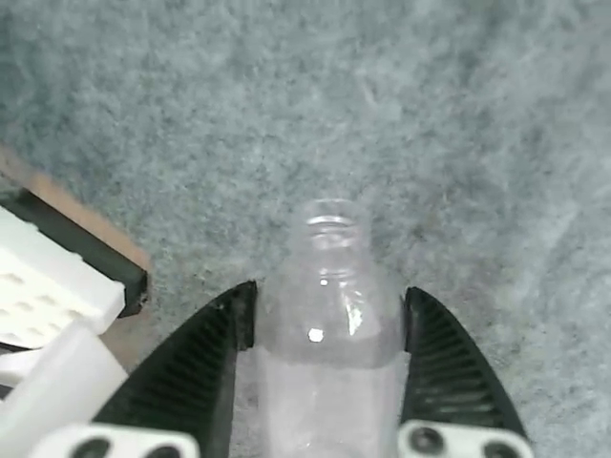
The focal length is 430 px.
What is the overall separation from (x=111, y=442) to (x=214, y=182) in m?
0.076

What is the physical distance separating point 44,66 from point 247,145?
0.059 metres

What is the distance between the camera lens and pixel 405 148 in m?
0.120

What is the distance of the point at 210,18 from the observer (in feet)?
0.357

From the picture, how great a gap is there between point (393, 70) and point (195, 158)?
2.41 inches

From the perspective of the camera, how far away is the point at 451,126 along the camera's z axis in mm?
116

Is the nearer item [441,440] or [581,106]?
[441,440]

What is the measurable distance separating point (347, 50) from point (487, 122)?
41 millimetres

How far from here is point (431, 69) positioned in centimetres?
10.9

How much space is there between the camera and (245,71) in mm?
115

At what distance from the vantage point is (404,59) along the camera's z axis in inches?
4.29

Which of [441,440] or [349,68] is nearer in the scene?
[441,440]

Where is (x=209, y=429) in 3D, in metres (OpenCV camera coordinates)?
(-0.020, 0.038, 0.082)

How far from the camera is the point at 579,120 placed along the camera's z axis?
11.2 cm

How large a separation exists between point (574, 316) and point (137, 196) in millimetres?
144

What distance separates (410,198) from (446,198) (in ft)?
0.034

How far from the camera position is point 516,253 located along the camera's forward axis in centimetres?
13.1

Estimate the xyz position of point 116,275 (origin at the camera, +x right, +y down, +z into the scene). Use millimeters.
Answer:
(-65, 15, 142)

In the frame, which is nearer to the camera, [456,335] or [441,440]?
[441,440]

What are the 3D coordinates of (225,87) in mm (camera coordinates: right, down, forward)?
(-24, -39, 117)

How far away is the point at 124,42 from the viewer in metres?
0.114
